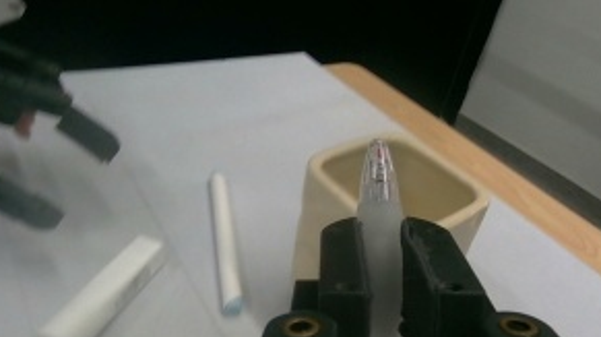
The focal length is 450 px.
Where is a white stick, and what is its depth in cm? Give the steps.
Pixel: (67, 333)
Edge pixels: (87, 285), (114, 313)
Span in the image = sqrt((114 - 87)**2 + (313 - 285)**2) = 39 px
Real span ~ 2.2 cm
Distance from the camera = focal length * real span / span in the image = 450 * 2.2 / 39 = 25.4 cm
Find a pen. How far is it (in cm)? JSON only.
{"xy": [387, 247], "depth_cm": 10.0}
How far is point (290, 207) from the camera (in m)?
0.379
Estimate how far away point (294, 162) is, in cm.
43.2
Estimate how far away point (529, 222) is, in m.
0.421
